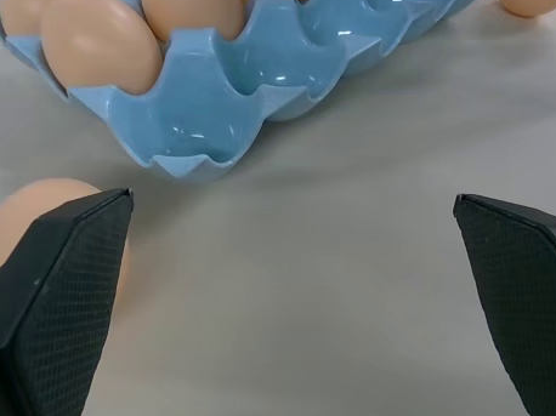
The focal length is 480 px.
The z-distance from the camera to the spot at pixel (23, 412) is 6 cm.
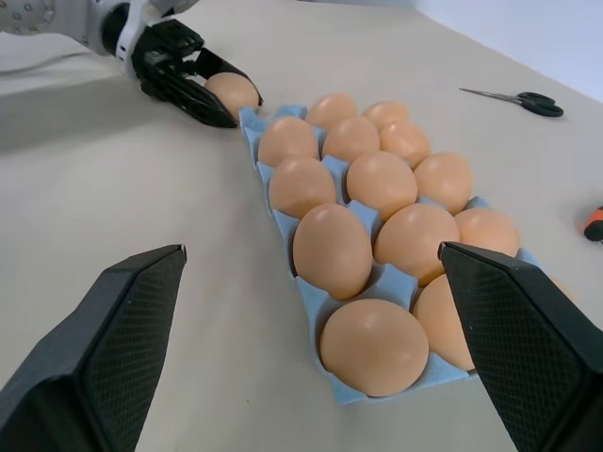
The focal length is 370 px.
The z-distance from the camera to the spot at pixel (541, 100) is 49 cm.
